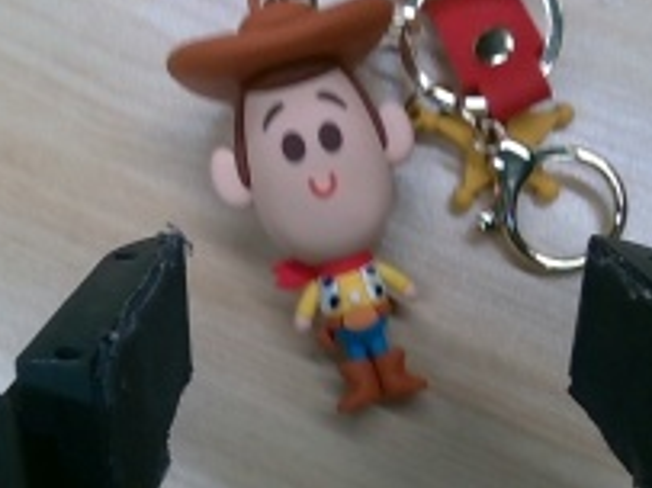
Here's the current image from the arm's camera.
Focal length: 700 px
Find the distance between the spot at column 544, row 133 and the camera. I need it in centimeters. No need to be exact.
14 centimeters.

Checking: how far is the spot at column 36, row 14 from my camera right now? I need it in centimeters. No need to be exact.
15 centimeters.

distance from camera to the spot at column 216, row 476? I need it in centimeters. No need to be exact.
13 centimeters.

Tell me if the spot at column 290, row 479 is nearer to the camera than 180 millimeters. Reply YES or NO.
YES.

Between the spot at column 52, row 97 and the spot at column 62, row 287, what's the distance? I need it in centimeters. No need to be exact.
4 centimeters.

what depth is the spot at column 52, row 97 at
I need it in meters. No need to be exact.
0.15 meters.

